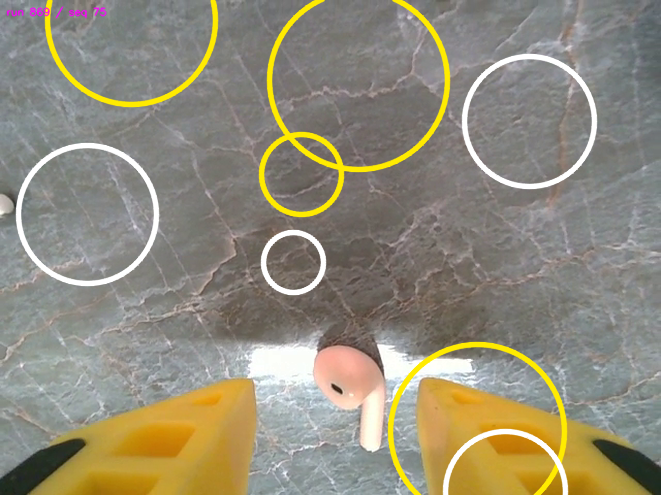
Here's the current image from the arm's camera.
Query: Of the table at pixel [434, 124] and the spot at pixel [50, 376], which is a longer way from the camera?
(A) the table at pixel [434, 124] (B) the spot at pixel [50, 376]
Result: B
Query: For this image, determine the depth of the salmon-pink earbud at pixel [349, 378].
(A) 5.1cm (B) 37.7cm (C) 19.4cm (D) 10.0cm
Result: D
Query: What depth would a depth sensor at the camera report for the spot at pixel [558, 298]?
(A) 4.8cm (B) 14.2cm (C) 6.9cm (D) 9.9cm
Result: D
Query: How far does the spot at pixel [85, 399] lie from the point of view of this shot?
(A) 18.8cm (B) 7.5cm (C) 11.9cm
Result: C
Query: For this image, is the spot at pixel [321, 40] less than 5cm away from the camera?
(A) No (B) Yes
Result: A
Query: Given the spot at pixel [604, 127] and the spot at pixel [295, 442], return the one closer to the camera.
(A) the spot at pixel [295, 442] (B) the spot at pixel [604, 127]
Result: B
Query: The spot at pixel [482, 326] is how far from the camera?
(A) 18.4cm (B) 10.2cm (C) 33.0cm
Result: B
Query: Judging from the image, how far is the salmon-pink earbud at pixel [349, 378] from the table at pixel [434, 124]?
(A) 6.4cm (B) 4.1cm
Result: A
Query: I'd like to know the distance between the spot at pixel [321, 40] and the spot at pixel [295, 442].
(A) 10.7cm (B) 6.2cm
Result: A
